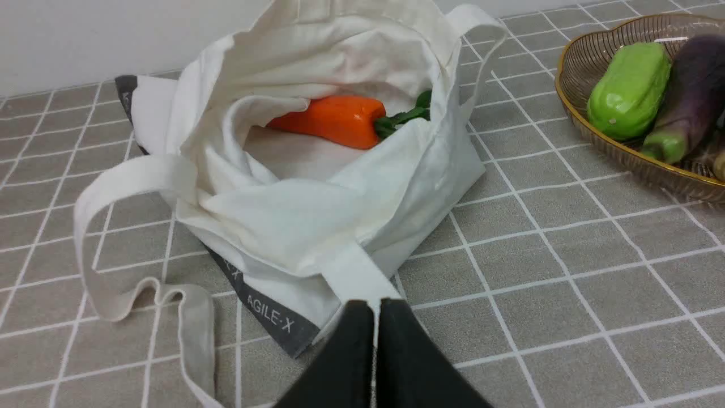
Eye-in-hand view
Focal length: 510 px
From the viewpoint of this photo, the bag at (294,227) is 27.0 centimetres away.
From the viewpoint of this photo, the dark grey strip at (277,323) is 28.1 centimetres away.
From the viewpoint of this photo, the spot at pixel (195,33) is 53.3 centimetres away.
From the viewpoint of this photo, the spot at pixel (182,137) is 30.4 centimetres away.
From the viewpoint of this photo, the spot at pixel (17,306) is 32.6 centimetres away.
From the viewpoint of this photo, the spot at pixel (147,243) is 35.8 centimetres away.
